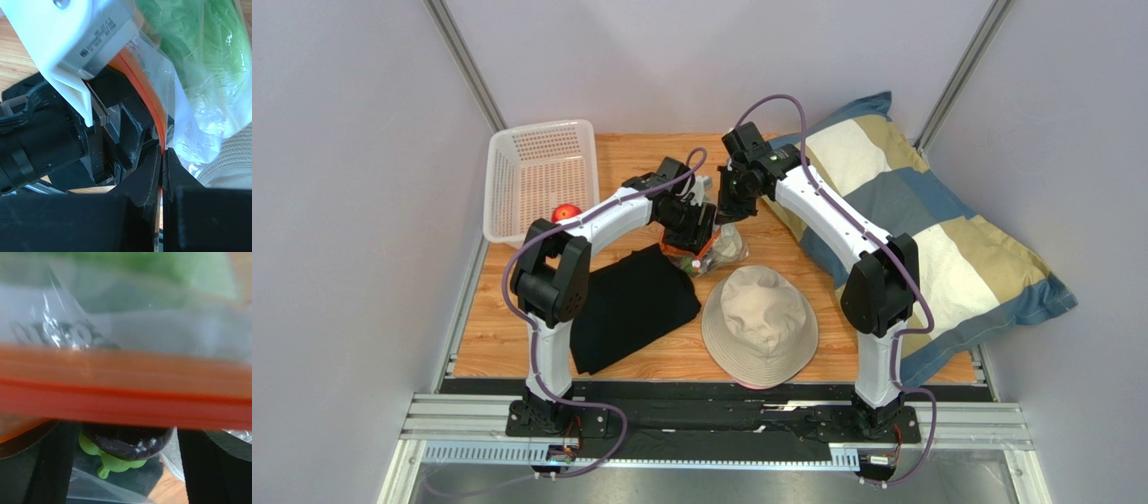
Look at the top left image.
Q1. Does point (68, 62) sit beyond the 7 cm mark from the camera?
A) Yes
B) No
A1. A

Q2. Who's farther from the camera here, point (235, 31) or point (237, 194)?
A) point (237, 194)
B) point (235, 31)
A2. B

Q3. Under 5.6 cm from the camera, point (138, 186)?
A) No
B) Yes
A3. A

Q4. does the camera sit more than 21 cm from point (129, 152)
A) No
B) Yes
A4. A

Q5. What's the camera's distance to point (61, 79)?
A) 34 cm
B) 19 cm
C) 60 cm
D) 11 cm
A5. D

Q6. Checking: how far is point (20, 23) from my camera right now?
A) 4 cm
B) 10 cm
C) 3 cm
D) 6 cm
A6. B

